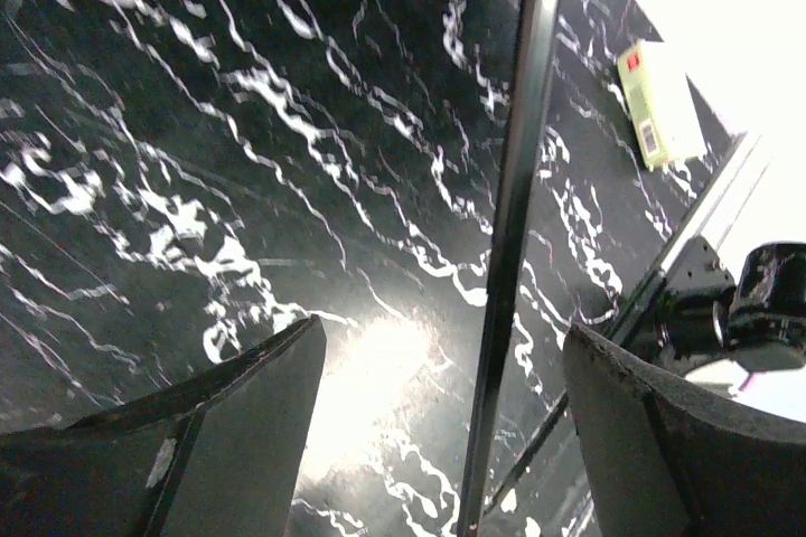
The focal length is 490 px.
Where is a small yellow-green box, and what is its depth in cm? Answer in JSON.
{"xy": [655, 84], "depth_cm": 45.2}
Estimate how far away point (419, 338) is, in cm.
33.8
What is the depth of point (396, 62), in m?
0.368
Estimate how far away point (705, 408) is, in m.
0.080
